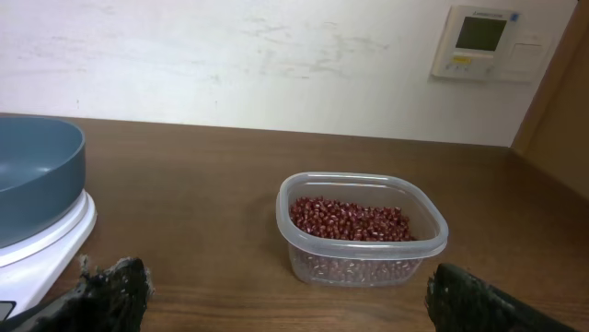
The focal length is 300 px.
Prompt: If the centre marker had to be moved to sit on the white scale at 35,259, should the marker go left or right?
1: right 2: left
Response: 2: left

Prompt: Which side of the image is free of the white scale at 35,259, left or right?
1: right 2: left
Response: 1: right

